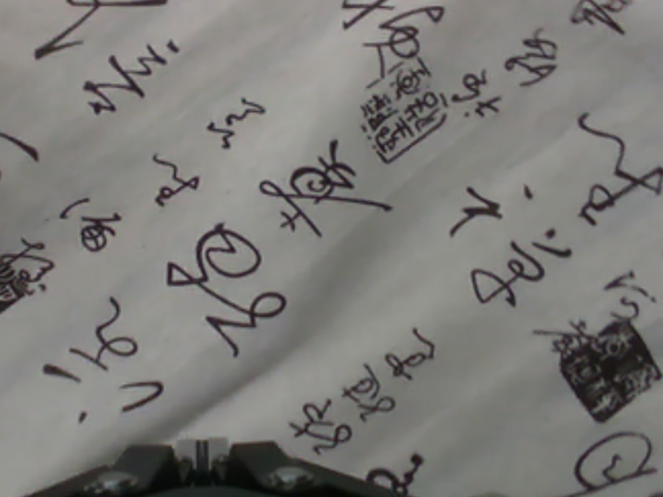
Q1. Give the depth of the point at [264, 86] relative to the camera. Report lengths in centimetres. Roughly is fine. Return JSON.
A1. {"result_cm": 33}

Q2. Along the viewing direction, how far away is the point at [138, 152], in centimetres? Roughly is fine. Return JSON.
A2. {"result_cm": 32}

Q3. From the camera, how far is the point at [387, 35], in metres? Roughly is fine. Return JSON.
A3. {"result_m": 0.33}

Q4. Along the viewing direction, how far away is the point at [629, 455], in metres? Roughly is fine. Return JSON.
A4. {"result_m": 0.36}

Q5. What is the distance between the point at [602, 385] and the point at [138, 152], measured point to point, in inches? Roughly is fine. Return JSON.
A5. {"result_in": 7}

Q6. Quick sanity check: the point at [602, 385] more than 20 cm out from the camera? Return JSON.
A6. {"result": true}

